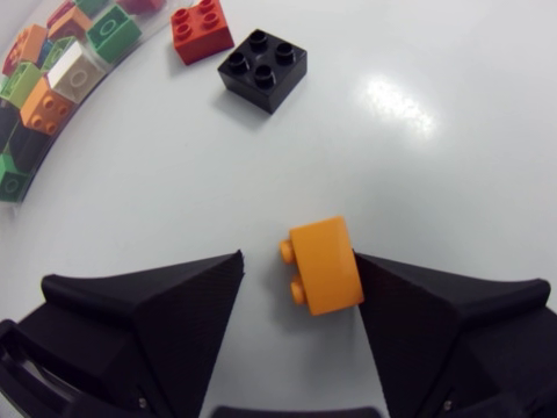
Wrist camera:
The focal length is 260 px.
Camera-to-black brick at (263, 67) range, in mm? Leave out the unit.
Answer: 105
Tell me: point (218, 15) or the orange brick at (324, 266), which is nearer the camera?
Answer: orange brick at (324, 266)
Camera-to-point (291, 232) range, in mm? Leave out the unit.
Answer: 89
